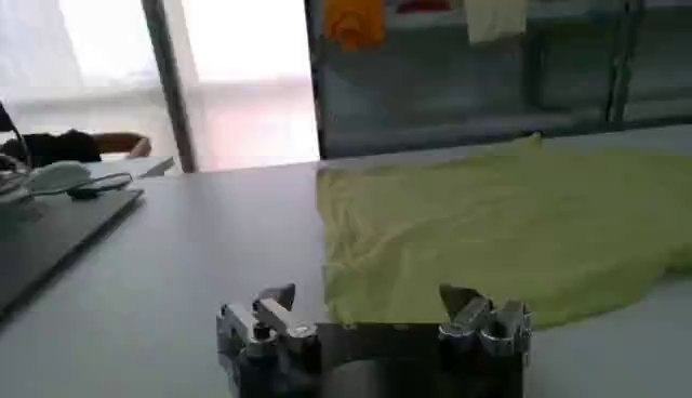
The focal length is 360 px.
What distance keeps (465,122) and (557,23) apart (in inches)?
20.62

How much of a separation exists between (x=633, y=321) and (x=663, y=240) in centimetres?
13.0

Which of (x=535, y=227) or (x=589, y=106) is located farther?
(x=589, y=106)

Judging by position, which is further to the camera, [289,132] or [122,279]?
[289,132]

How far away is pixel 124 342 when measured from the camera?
249 mm

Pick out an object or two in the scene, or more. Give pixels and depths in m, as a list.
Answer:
- shirt (508,228): 0.359 m

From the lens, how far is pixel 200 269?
336 mm

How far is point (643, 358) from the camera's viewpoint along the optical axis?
20.3 cm

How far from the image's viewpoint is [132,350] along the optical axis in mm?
240

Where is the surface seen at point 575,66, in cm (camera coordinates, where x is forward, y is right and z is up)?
(127.7, 82.5, 49.4)

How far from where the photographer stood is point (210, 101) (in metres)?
1.725

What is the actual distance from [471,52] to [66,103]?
6.252ft

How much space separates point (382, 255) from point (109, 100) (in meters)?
1.916

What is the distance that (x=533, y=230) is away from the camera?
35.0cm

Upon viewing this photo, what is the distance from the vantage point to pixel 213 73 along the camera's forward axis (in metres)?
1.681

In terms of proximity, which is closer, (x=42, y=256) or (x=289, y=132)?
(x=42, y=256)

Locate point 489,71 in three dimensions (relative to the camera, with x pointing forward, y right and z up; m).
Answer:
(1.539, 0.616, 0.570)

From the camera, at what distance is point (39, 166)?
142.6 cm
